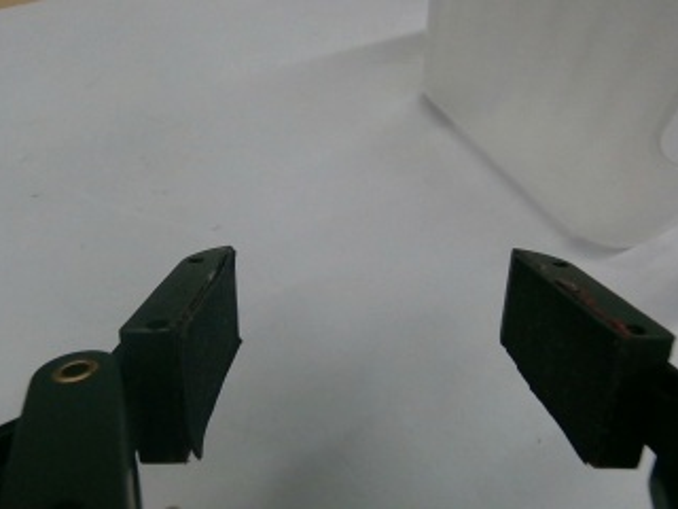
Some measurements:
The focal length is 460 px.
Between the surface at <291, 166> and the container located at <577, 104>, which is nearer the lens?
Closer: the container located at <577, 104>
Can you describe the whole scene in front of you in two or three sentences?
My dark gripper fingers reach in from the lower left and lower right, with an empty gap between them. Below is a plain white surface with a few small specks. A whitish, translucent container with a rounded corner stands at the upper right, partly out of view.
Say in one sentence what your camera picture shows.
Two dark gripper fingers are held open over a white surface, with part of a translucent white container at the upper right.
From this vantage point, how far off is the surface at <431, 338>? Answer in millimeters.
Estimated at 161 millimeters.
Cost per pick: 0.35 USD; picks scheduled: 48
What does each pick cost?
Each pick costs 0.35 USD.
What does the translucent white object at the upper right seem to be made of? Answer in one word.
Plastic
